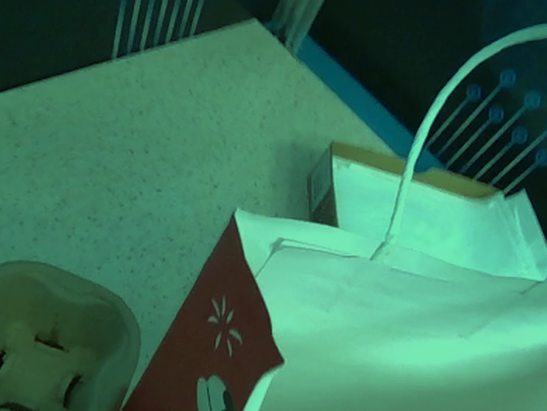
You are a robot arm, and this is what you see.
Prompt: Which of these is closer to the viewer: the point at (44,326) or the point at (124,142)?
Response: the point at (44,326)

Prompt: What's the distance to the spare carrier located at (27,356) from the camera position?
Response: About 32.8 centimetres from the camera.

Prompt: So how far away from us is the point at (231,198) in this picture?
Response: The camera is 54.2 centimetres from the point at (231,198).

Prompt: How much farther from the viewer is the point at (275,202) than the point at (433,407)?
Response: 24.5 centimetres.

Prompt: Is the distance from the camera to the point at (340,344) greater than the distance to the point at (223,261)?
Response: Yes.

